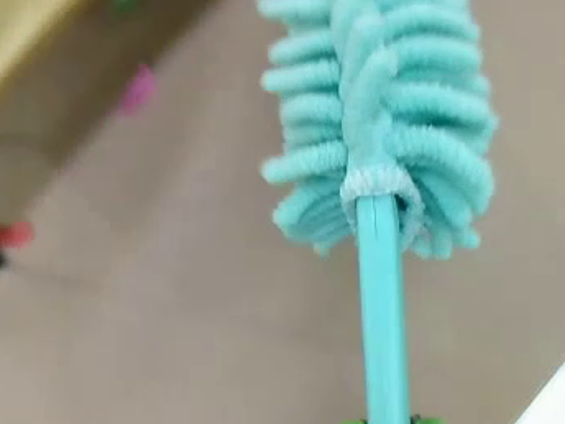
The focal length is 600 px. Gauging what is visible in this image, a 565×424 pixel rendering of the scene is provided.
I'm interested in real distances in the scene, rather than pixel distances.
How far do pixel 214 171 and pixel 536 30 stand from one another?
0.994ft

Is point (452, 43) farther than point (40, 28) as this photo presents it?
No

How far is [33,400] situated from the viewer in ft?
1.48

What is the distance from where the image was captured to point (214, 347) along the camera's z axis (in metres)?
0.45

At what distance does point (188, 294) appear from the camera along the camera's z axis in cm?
45.7

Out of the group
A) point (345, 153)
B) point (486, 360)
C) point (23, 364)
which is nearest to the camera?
point (345, 153)

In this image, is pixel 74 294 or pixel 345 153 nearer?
pixel 345 153

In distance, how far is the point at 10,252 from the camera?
0.48m

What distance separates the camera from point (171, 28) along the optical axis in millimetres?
507

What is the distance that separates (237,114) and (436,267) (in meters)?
0.20

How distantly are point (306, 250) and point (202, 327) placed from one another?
0.326ft

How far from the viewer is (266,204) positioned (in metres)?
0.47

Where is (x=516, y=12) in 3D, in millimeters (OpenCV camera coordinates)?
(201, -182, 482)

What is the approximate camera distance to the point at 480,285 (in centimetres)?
43.7

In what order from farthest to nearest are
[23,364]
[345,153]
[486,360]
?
[23,364] > [486,360] > [345,153]

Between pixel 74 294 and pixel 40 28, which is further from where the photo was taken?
pixel 74 294

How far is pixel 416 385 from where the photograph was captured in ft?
1.40

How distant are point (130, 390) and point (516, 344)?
0.30 metres

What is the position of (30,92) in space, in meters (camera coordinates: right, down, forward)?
(-0.232, -0.113, 0.510)

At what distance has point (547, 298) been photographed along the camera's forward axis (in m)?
0.43

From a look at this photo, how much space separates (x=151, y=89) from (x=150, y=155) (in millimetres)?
59

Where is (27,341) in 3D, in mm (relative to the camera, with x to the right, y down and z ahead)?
(-217, 102, 463)

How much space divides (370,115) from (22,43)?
0.936 ft
